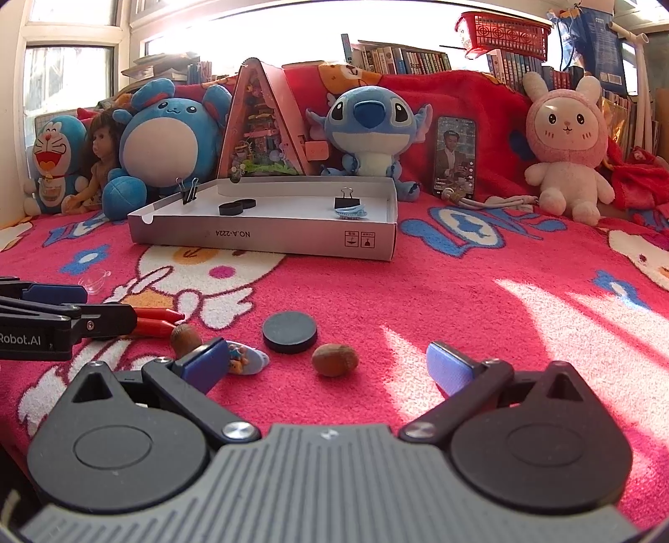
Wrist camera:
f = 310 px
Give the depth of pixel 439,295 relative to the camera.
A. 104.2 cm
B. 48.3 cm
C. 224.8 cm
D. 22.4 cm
D.
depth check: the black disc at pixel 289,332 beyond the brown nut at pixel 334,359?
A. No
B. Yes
B.
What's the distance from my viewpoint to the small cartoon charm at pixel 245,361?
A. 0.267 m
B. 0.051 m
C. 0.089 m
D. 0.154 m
D.
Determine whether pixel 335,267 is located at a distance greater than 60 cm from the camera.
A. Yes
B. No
B.
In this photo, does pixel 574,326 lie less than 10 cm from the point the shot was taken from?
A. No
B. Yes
A.
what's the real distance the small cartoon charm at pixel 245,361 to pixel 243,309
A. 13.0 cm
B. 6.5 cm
B.
